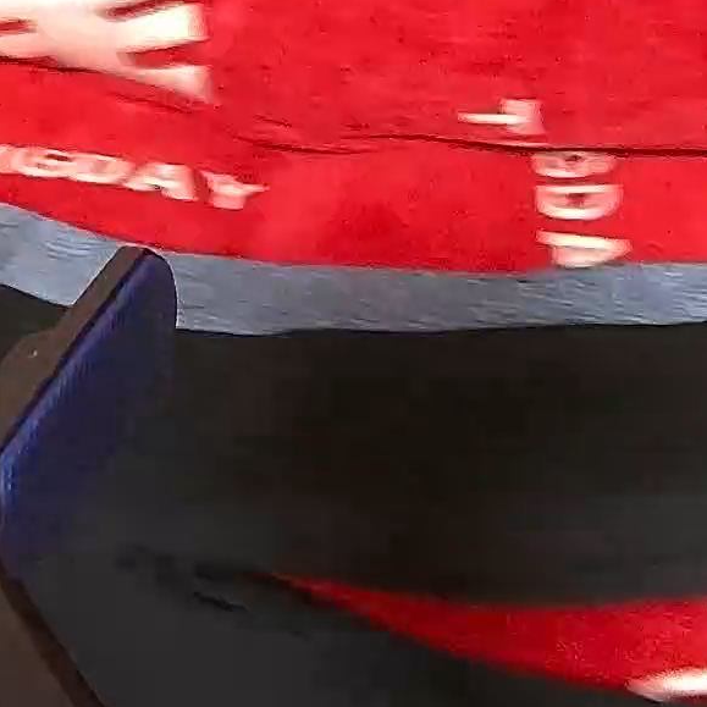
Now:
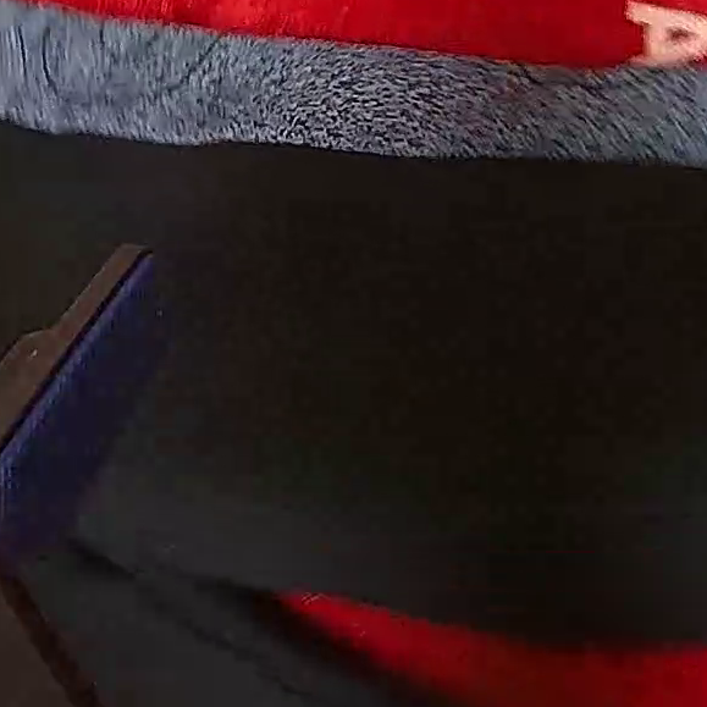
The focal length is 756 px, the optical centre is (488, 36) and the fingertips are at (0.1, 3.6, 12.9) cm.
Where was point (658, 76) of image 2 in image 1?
[570, 272]
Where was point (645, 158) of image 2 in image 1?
[568, 321]
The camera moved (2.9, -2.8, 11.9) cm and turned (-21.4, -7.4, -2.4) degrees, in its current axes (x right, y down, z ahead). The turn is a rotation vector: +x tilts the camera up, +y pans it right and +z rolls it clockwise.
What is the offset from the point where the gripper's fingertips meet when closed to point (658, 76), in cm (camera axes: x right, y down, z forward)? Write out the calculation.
Same point in image 1: (570, 272)
Lens distortion: too large to triangulate
Depth by eye ≈ 20.3 cm
Right of the camera = (x - centre x) × depth / focal length = (658 - 488) × 20.3 / 756 = 4.6 cm
Down from the camera = (y - centre y) × depth / focal length = (76 - 36) × 20.3 / 756 = 1.1 cm
Offset = (right, down, depth) - fingertips = (4.6, 1.1, 20.3) - (0.1, 3.6, 12.9) = (4.5, -2.5, 7.4) cm
If I closed now, would that point be between the fingertips? no
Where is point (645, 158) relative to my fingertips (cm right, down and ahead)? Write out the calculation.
Same point in image 1: (568, 321)
Lens distortion: too large to triangulate
Depth by eye ≈ 18.9 cm
Right of the camera = (x - centre x) × depth / focal length = (645 - 488) × 18.9 / 756 = 3.9 cm
Down from the camera = (y - centre y) × depth / focal length = (158 - 36) × 18.9 / 756 = 3.0 cm
Offset = (right, down, depth) - fingertips = (3.9, 3.0, 18.9) - (0.1, 3.6, 12.9) = (3.8, -0.6, 6.0) cm
If I closed now, would that point be between the fingertips? no
